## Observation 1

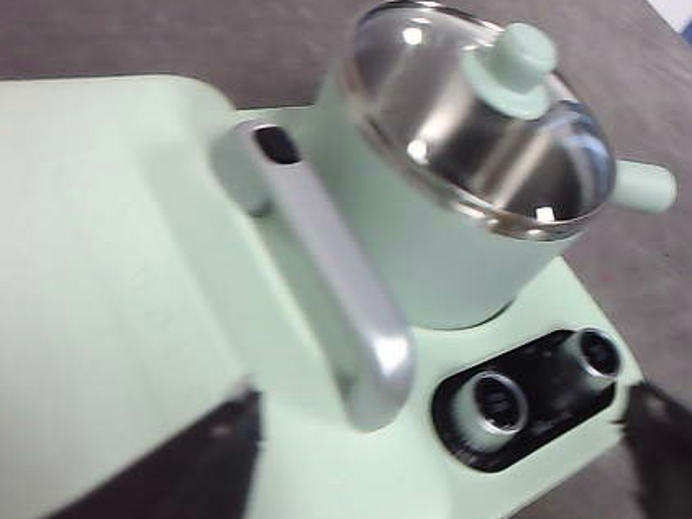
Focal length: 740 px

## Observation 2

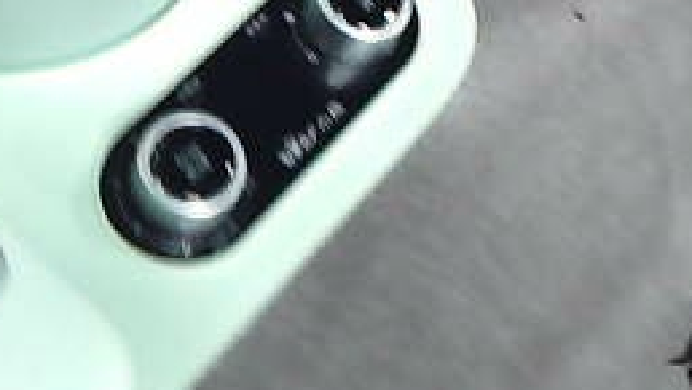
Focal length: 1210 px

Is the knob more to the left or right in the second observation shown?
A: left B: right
A

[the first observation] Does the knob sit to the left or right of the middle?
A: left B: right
B

